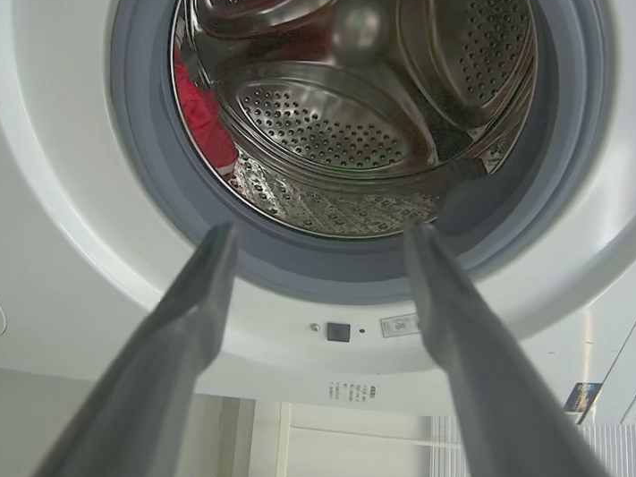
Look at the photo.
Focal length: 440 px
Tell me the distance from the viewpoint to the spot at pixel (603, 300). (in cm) approximately 35.4 centimetres
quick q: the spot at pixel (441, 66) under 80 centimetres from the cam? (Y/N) Y
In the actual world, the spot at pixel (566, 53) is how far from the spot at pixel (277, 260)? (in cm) approximately 27.7 centimetres
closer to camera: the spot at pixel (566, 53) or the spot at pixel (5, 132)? the spot at pixel (566, 53)
